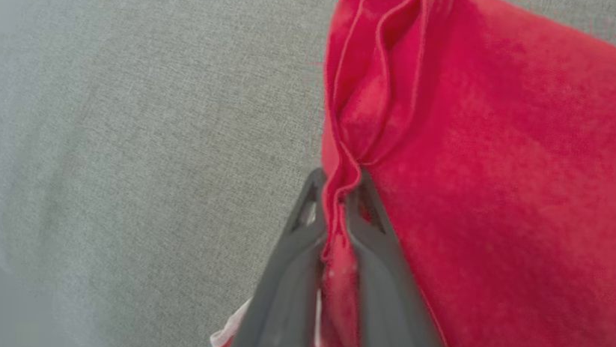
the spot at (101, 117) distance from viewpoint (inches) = 10.5
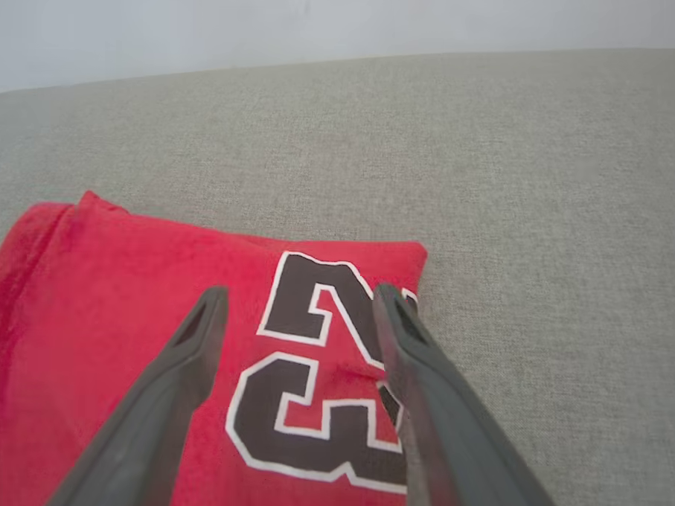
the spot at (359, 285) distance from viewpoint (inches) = 6.4
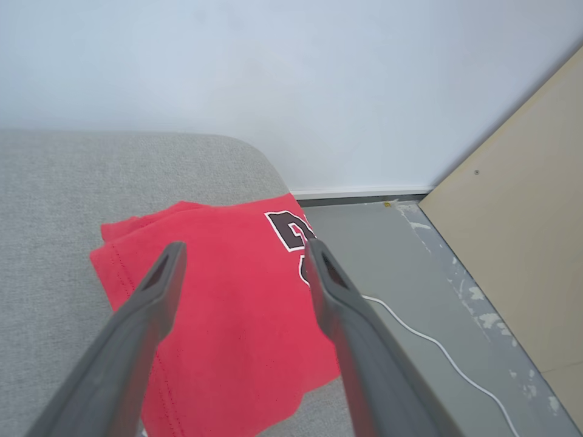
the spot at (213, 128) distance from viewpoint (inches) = 21.6
